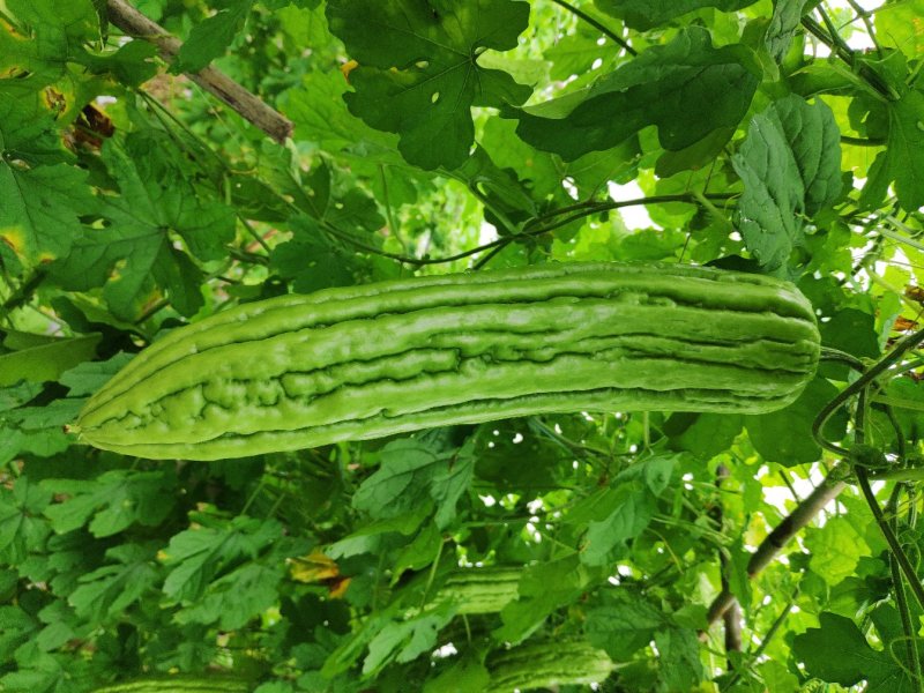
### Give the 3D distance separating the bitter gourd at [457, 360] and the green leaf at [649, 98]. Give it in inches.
Straight line: 5.0 in.

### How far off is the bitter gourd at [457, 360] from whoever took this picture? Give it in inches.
Looks like 13.6 in.

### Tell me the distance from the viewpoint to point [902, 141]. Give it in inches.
The depth is 14.9 in.

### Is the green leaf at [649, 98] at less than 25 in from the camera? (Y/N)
Y

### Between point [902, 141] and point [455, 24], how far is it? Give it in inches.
It's about 7.4 in.

